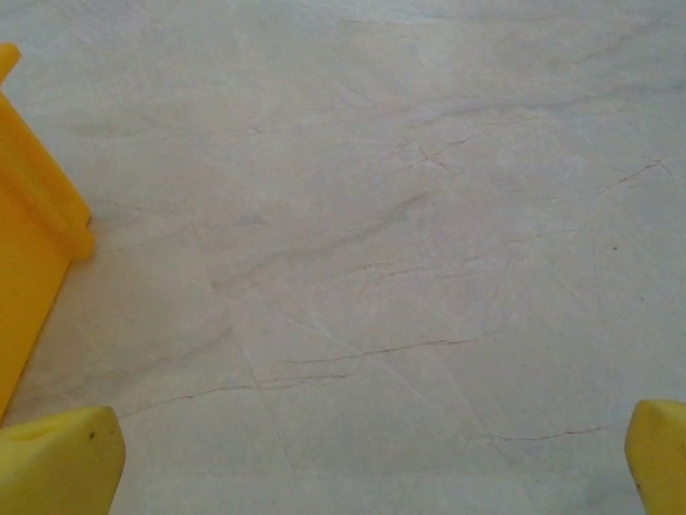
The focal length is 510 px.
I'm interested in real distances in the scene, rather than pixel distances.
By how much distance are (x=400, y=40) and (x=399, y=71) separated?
3.1 cm

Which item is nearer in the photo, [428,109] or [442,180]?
[442,180]

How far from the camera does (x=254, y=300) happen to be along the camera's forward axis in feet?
0.63

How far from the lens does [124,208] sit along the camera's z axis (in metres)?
0.23

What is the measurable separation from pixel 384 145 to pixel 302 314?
0.10 m

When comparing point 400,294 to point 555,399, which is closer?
point 555,399

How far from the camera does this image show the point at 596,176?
208 mm

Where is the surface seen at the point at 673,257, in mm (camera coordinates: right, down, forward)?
(121, 0, 179)

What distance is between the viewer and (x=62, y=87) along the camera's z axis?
302 mm

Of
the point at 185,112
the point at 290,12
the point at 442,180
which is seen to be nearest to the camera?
the point at 442,180

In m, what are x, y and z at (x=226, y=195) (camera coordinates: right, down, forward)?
(-0.052, -0.028, 0.228)

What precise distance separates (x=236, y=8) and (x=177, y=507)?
0.30 m

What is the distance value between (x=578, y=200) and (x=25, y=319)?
0.702 feet

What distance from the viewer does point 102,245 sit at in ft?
0.72

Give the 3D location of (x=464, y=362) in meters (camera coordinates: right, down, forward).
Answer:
(0.040, 0.034, 0.166)

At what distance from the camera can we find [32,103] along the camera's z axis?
0.29 m

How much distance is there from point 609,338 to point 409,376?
0.221 ft

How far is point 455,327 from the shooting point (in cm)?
17.4

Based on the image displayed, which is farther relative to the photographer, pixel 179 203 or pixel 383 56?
pixel 383 56

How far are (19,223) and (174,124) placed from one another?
0.348 ft

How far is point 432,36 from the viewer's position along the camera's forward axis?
0.946 feet

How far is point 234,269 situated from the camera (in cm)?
20.3

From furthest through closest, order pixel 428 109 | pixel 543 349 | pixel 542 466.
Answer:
pixel 428 109, pixel 543 349, pixel 542 466
